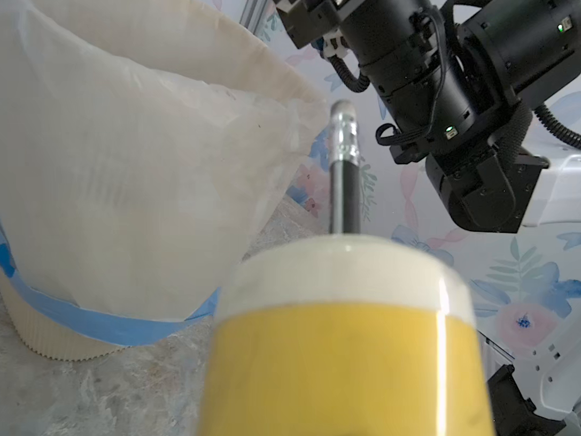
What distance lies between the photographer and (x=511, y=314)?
0.702 metres

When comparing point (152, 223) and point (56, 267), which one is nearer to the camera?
point (152, 223)

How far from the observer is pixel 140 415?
38.3 cm

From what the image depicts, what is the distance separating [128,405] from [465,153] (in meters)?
0.381

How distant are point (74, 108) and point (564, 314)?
823mm

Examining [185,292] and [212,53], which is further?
[212,53]

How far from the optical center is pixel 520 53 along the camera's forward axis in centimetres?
19.9

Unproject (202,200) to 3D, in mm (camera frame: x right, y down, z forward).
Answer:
(-65, -13, 289)

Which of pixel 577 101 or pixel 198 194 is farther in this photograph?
pixel 577 101

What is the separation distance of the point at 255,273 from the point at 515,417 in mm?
510

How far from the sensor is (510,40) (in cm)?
19.9

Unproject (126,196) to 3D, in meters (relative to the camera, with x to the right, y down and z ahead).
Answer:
(-0.110, -0.015, 0.266)

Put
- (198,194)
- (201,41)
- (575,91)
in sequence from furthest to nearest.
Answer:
1. (575,91)
2. (201,41)
3. (198,194)

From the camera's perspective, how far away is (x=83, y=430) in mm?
358

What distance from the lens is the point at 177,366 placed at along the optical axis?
1.424 feet

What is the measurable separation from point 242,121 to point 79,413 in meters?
0.297

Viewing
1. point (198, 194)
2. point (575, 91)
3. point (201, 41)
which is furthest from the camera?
point (575, 91)

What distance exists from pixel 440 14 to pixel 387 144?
0.084 meters

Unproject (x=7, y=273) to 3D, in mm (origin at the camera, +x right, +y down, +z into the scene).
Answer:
(-233, 42, 341)

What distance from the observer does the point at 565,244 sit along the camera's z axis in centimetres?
60.7

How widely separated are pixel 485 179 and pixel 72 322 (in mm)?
351

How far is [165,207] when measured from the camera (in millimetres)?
277

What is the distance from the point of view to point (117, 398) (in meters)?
0.387
